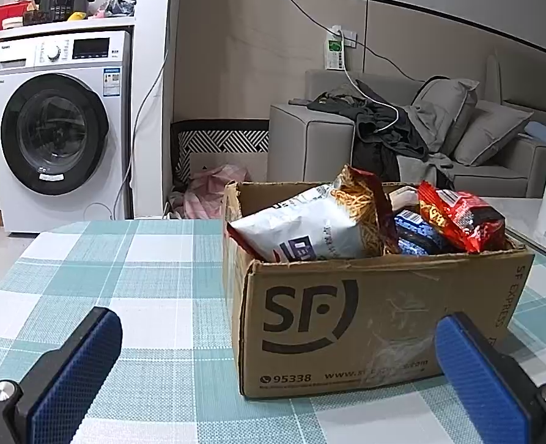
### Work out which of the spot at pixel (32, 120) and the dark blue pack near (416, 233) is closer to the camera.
The dark blue pack near (416, 233).

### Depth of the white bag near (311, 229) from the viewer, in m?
About 0.216m.

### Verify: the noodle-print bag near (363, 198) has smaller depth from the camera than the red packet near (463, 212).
Yes.

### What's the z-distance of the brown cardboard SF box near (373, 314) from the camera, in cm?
About 23.3cm.

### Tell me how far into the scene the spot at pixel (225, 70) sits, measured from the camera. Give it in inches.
About 84.6in.

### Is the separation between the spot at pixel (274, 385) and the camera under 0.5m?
Yes.

